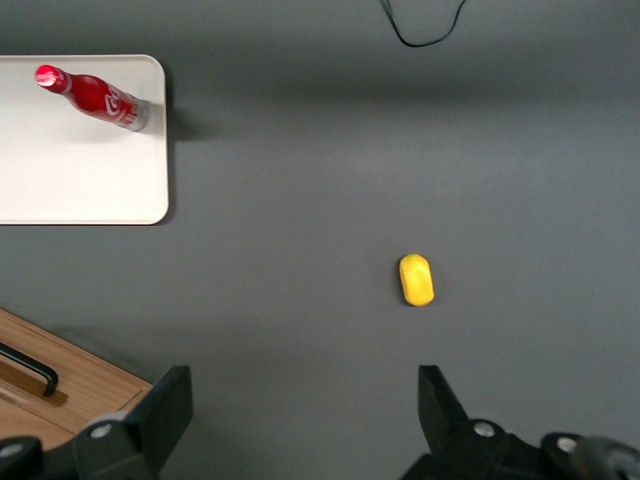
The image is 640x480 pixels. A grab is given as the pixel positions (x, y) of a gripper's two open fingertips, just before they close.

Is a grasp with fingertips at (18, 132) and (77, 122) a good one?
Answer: No

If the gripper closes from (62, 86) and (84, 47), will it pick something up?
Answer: No

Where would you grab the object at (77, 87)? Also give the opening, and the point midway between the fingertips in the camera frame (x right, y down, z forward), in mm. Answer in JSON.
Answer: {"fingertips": [[61, 108], [85, 70]], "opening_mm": 55, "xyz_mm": [-310, -186, 470]}

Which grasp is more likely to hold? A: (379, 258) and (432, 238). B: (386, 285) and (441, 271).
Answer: B

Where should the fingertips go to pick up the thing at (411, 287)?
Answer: [[394, 282], [433, 275]]

